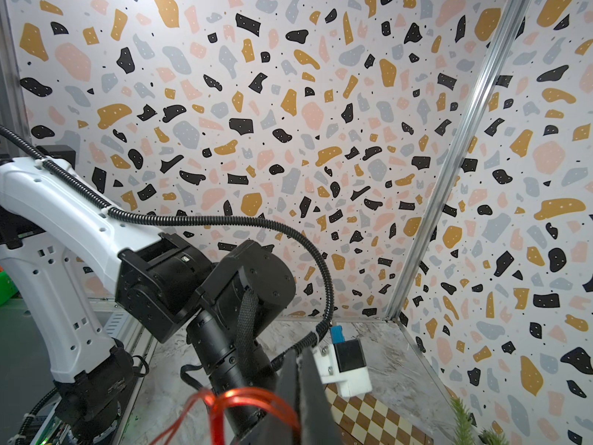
Checking: how far is the spot at 522,22 from my camera right now?
=> 56.9 centimeters
Let me check the distance from the spot at 335,361 to the spot at 135,403.
=> 45.4 centimeters
Please tell me whether the spot at 347,51 or the spot at 553,262 is farther from the camera.
=> The spot at 347,51
Estimate how far from the lens the spot at 224,354 is.
=> 23.1 centimeters
